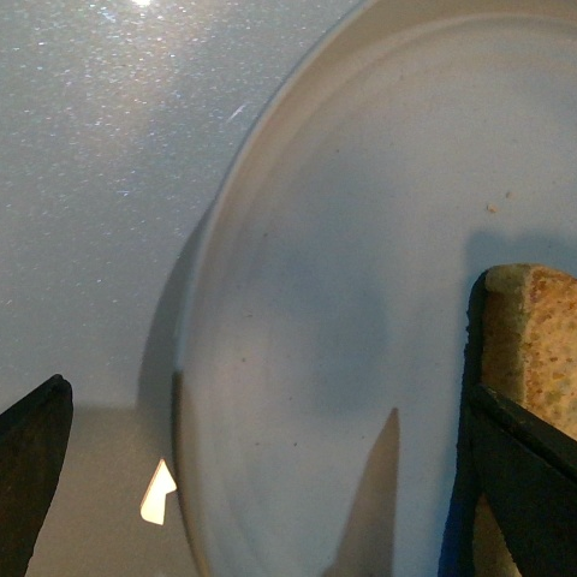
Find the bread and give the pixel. column 560, row 349
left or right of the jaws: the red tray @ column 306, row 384 No red tray visible
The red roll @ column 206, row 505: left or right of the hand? Not visible
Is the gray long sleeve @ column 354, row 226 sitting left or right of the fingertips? Can't see any gray long sleeve
